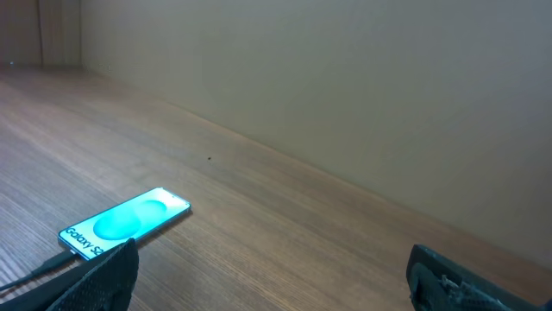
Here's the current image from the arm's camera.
Centering the tool tip on the phone at x=141, y=215 calls for a sideways translation of 172mm to the left.
From the lens, the phone at x=141, y=215 is about 359mm away.
